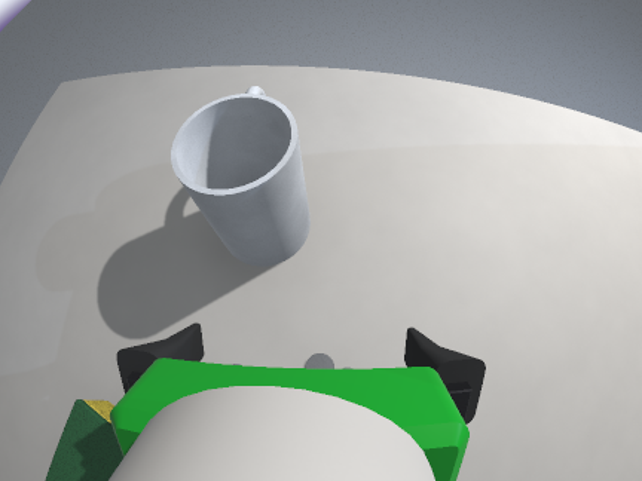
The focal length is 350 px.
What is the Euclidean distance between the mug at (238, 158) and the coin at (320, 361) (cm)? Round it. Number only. 14
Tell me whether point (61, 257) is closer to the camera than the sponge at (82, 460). No
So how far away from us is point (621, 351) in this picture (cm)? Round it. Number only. 20
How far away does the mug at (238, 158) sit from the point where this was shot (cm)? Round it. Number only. 23
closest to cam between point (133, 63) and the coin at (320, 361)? coin at (320, 361)
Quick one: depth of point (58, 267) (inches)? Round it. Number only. 10
